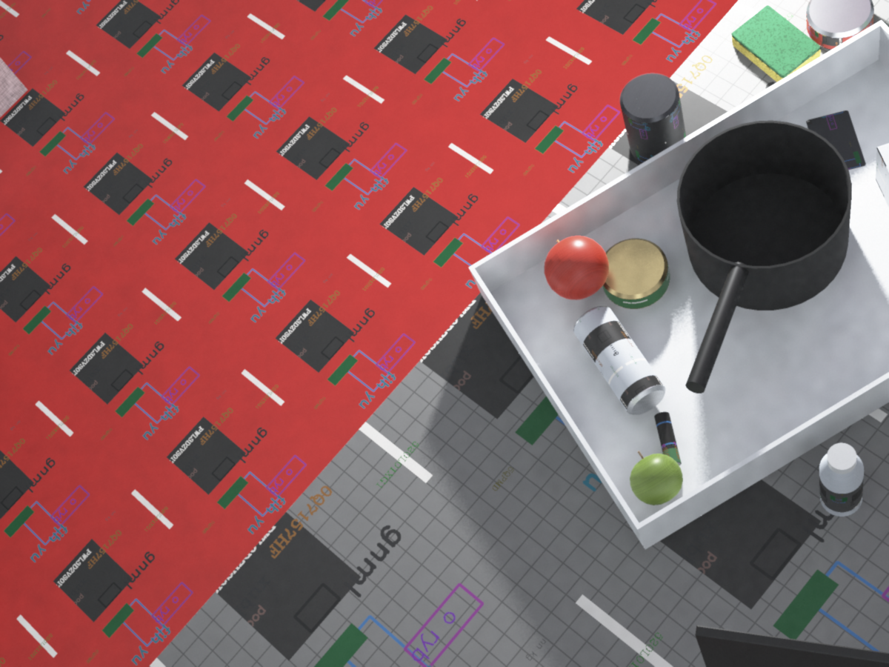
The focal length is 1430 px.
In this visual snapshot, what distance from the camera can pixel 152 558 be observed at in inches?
109.84

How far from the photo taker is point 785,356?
1694 millimetres

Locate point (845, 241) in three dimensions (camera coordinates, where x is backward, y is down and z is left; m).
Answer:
(-1.685, -0.109, -0.474)

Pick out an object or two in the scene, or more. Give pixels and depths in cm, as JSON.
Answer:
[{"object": "can", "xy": [652, 115], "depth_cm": 175.8}]

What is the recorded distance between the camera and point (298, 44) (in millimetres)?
3264

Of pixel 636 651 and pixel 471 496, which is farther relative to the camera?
pixel 471 496

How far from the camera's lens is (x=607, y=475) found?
1607 millimetres

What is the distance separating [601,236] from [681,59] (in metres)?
1.291

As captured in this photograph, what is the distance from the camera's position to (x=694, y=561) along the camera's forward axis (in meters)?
1.619

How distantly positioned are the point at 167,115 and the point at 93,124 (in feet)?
0.601

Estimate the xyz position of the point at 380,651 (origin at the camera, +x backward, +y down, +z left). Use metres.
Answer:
(-1.661, 0.370, 0.075)

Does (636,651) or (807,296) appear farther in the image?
(807,296)

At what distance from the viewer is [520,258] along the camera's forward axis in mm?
1797

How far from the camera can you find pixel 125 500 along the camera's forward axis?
2.860 m

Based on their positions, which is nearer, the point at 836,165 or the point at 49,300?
the point at 836,165

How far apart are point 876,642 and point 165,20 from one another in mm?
2427

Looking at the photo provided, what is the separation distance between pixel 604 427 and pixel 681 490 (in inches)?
4.83

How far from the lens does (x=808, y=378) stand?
167.6 cm
